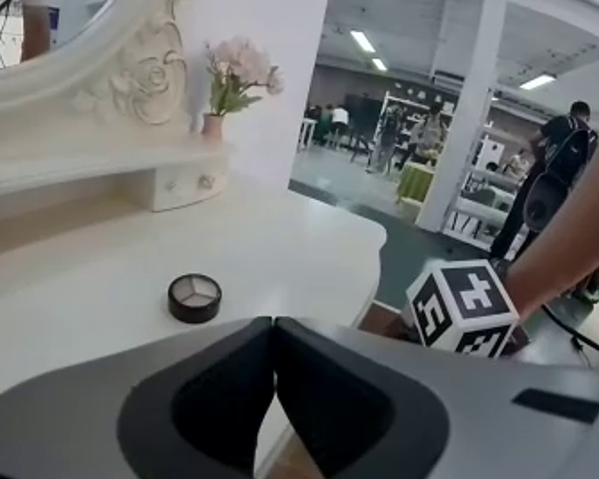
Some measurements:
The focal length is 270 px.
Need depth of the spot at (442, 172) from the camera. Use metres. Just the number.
2.45
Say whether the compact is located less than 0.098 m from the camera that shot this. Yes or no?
No
